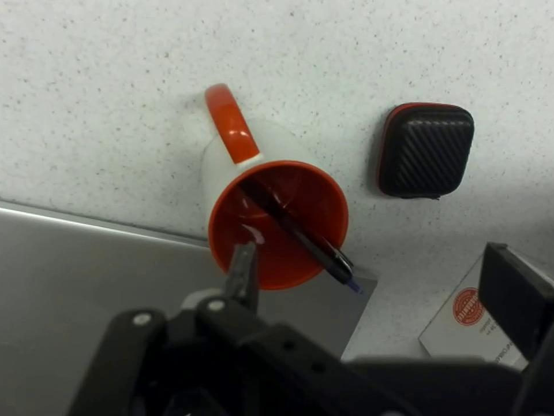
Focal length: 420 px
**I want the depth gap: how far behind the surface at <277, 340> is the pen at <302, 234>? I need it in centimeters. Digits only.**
16.6

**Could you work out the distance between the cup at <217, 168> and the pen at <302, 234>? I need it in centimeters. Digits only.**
6.5

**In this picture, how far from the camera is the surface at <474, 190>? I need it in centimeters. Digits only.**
37.6

